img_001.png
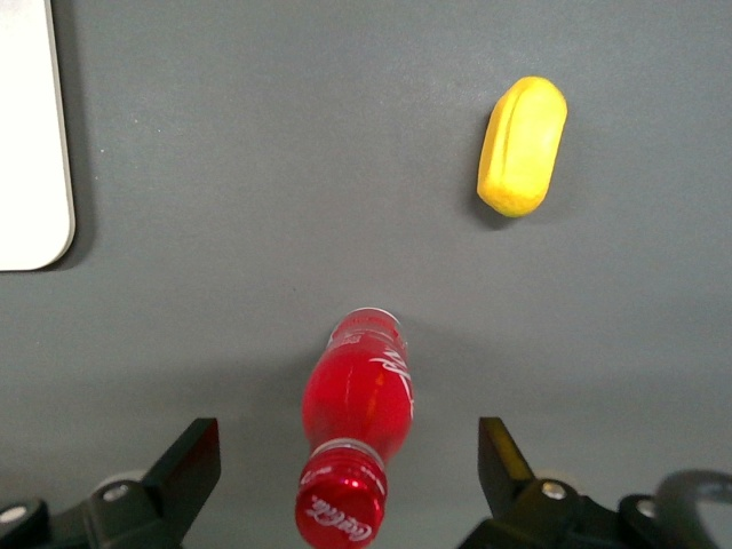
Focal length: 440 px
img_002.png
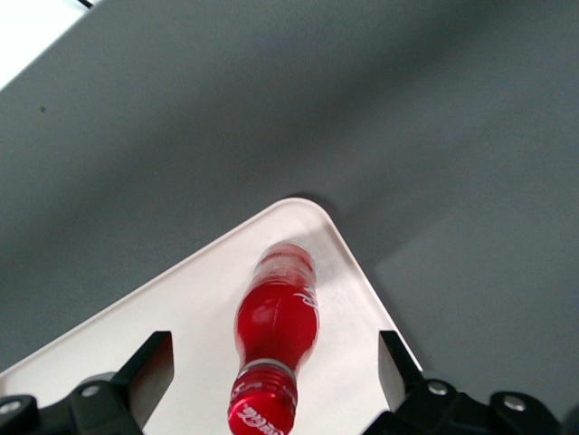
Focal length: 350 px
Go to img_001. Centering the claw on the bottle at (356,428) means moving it 4 mm to the right and 2 mm down.
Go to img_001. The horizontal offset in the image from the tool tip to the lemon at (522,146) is 94 mm to the right.
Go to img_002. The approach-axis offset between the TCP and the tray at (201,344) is 160 mm.
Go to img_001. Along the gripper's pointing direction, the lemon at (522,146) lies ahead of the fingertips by 109 mm.
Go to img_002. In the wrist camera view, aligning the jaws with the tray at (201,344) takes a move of 78 mm to the left and 87 mm down.
